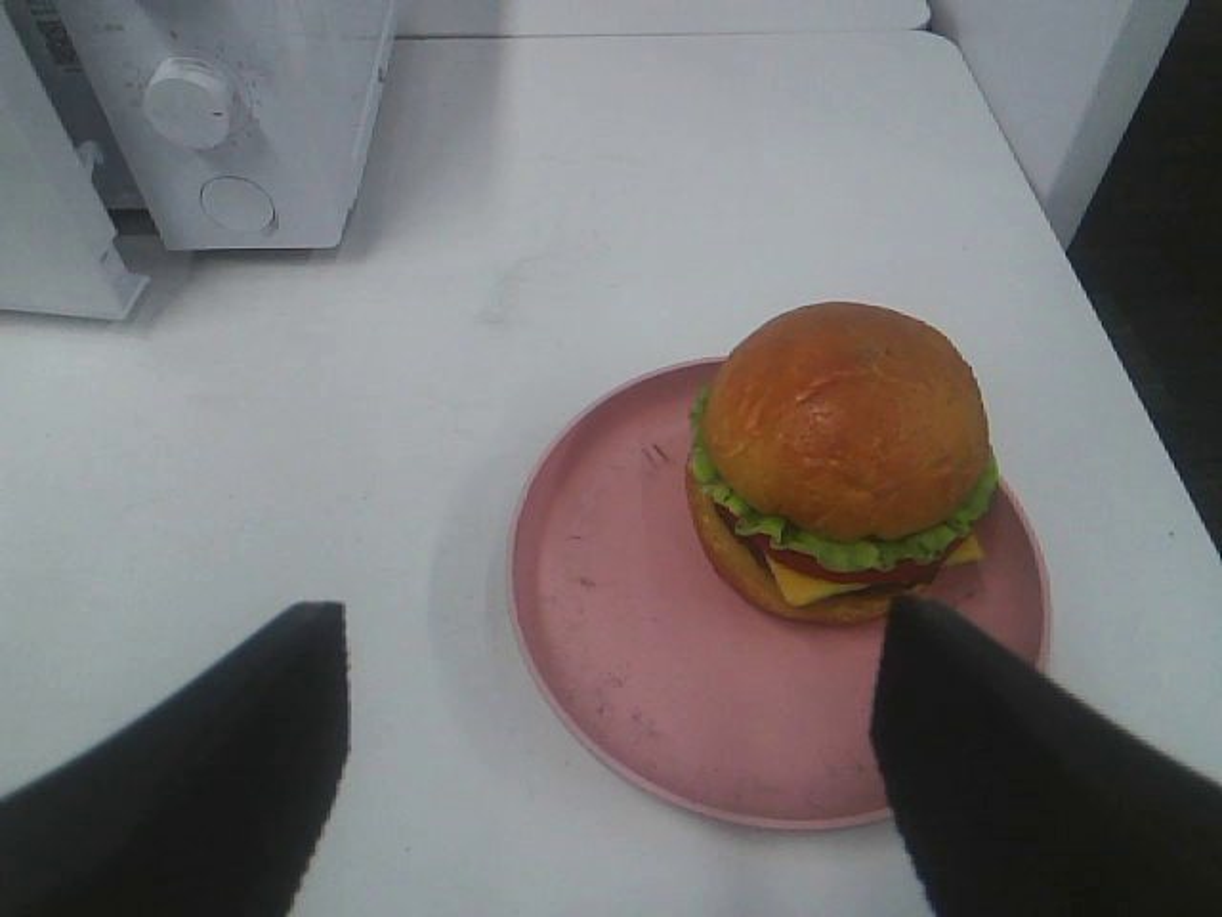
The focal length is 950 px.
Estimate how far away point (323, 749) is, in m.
0.11
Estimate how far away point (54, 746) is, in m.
0.36
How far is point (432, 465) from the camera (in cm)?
44.2
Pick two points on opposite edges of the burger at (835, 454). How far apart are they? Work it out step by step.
Real span: about 12.1 cm
Opposite edges: (804, 306), (871, 618)
Span in pixels = sqrt((871 - 804)^2 + (618 - 306)^2) = 319 px
